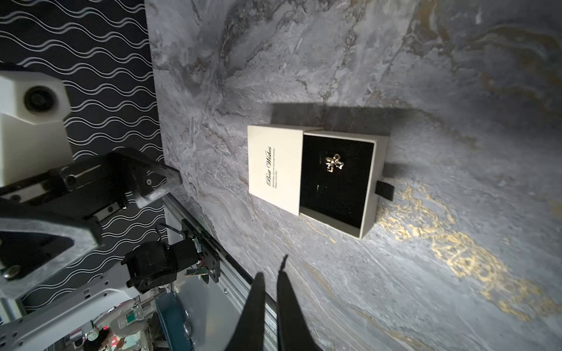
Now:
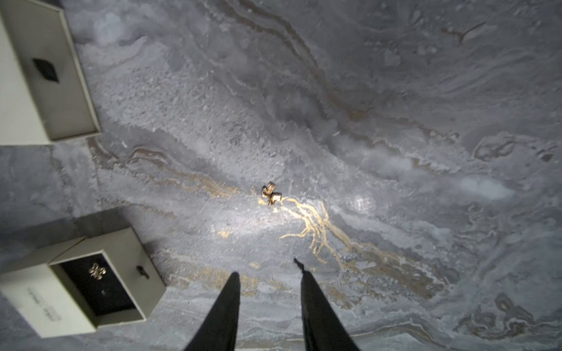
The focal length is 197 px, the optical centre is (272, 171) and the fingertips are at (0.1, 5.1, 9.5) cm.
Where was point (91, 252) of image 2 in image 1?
[358, 138]
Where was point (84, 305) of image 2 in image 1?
[302, 187]
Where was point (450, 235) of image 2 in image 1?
out of view
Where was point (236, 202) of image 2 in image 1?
out of view
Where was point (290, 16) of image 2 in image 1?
out of view
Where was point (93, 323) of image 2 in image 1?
[299, 207]
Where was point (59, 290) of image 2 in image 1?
[297, 161]
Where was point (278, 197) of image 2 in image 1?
out of view
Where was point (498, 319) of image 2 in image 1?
out of view
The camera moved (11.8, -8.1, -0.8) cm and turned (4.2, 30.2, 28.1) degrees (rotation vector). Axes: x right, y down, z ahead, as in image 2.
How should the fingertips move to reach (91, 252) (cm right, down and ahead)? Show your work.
In image 1: (358, 138)
Lens distortion: small
Corrected for the turn = (358, 138) rotated by (-4.2, -30.2, -28.1) degrees = (233, 144)
Disparity in x = 233 - 91 = 142 px
Pixels from centre = 233 - 272 = -39 px
Depth = (focal length * move right - pixels from centre * move ahead) / disparity = (197 * 11.8 - (-39) * (-0.8)) / 142 = (2324.6 - 31.2) / 142 = 2293.4 / 142 = 16.2 cm
Right of the camera ≈ -14.9 cm
Down from the camera ≈ 6.2 cm
From the fingertips = (right, down, depth) - fingertips = (-14.9, 6.2, 16.2) - (0.1, 5.1, 9.5) = (-15.0, 1.1, 6.7) cm
Would the fingertips close on that exact spot? no
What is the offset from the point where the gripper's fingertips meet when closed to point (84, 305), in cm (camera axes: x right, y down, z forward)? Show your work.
In image 1: (302, 187)
Lens distortion: small
Corrected for the turn = (302, 187) rotated by (-4.2, -30.2, -28.1) degrees = (207, 212)
Disparity in x = 207 - 84 = 123 px
Pixels from centre = 207 - 272 = -65 px
Depth = (focal length * move right - pixels from centre * move ahead) / disparity = (197 * 11.8 - (-65) * (-0.8)) / 123 = (2324.6 - 52) / 123 = 2272.6 / 123 = 18.5 cm
Right of the camera ≈ -17.7 cm
Down from the camera ≈ 11.8 cm
From the fingertips = (right, down, depth) - fingertips = (-17.7, 11.8, 18.5) - (0.1, 5.1, 9.5) = (-17.8, 6.7, 9.0) cm
Would the fingertips close on that exact spot? no
